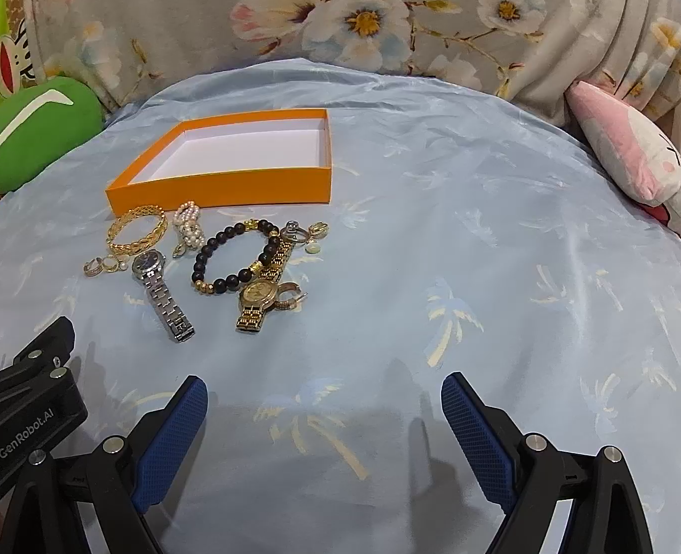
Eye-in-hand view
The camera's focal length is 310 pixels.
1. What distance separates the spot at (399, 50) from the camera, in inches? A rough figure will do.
20 inches
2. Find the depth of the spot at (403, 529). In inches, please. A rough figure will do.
3 inches
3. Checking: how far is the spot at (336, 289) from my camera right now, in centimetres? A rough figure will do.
18 centimetres
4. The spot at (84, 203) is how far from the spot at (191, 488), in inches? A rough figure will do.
13 inches
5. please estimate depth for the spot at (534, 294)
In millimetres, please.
182 millimetres
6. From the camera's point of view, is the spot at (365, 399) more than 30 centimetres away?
No
